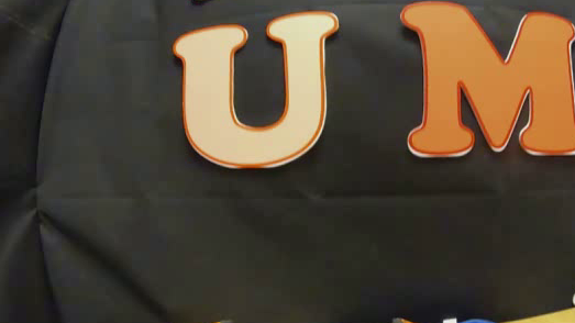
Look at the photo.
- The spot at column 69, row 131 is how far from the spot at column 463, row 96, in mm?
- 798 millimetres
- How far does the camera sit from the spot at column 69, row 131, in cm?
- 66.9 centimetres
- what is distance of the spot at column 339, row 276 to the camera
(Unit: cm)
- 62.4 centimetres
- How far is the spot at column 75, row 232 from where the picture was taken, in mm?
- 643 millimetres
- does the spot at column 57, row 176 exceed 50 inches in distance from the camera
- no
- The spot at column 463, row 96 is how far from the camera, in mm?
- 558 millimetres
